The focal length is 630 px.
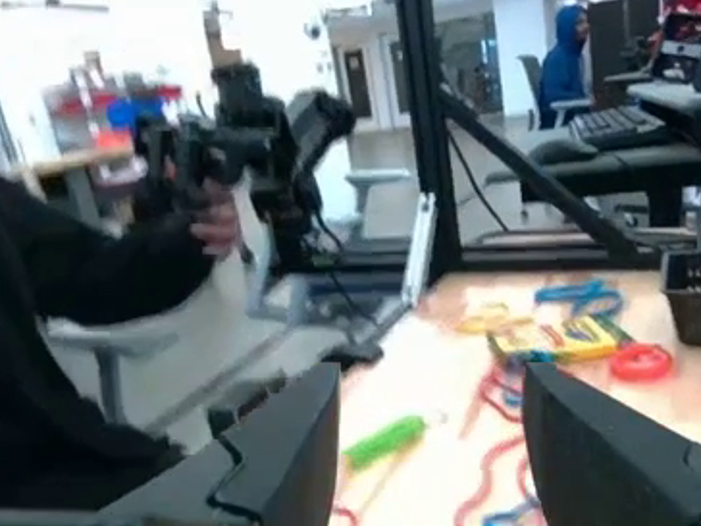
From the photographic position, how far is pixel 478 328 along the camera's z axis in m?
0.640

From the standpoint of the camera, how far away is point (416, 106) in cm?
77.9

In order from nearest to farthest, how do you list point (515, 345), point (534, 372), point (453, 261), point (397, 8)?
point (534, 372) → point (515, 345) → point (397, 8) → point (453, 261)

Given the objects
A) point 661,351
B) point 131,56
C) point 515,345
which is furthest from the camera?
point 131,56

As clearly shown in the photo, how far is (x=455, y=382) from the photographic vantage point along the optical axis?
53.8 centimetres

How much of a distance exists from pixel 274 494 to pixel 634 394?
46.8 cm

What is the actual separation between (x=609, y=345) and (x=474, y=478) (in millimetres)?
204

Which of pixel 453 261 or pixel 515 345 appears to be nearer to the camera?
pixel 515 345

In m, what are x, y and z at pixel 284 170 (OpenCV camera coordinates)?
(-0.094, -0.131, 0.901)

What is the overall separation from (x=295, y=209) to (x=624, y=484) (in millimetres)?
869

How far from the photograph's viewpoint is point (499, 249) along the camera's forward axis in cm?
84.3

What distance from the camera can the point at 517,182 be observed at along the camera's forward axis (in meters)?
0.805

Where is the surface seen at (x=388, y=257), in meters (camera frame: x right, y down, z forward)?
(0.055, -0.008, 0.903)

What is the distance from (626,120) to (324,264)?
75.0 centimetres

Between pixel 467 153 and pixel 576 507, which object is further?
pixel 467 153

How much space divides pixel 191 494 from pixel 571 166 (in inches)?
43.82

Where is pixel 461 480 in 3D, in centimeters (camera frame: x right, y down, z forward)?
(7.3, 14.3, 40.5)

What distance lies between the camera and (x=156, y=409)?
256.2 centimetres

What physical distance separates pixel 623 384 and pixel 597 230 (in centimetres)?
29.8

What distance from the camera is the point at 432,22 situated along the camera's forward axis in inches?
29.54

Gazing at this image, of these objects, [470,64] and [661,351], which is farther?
[470,64]

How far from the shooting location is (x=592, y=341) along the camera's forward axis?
0.543m

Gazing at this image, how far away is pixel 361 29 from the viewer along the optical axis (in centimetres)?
389.5
